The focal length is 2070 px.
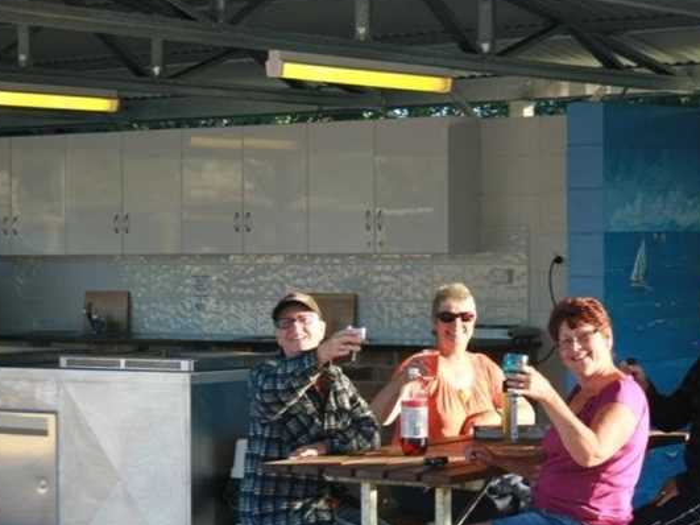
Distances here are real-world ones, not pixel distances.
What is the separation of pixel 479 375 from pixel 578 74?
9.45 ft

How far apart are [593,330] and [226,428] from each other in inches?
107

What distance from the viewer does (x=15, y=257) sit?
1386 centimetres

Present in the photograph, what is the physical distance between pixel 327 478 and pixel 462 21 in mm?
4466

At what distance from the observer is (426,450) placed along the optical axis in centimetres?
743

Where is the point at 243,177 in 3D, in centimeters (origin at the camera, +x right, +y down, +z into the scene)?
(-65, -52, 1253)

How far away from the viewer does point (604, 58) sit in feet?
35.5

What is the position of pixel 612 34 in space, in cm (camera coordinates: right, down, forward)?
(138, -119, 1088)

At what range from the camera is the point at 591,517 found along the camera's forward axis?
260 inches

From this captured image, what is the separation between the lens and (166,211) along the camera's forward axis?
1284 cm

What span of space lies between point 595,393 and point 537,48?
5.19 metres

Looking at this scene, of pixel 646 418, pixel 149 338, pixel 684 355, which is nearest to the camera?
pixel 646 418

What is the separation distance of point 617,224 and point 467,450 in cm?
320

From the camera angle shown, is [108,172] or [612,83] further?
[108,172]

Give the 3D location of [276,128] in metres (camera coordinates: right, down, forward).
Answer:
(-0.44, -0.80, 12.40)

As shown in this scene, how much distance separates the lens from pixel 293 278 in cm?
1263

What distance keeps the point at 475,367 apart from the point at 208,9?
7.56 feet

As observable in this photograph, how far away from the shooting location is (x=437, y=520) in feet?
23.4

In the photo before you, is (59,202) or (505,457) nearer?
(505,457)

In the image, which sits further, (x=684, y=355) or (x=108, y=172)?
(x=108, y=172)

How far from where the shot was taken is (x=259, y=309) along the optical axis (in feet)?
42.1

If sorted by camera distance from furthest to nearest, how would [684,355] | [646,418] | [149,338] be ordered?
[149,338] → [684,355] → [646,418]

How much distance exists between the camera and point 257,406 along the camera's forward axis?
7.51 m
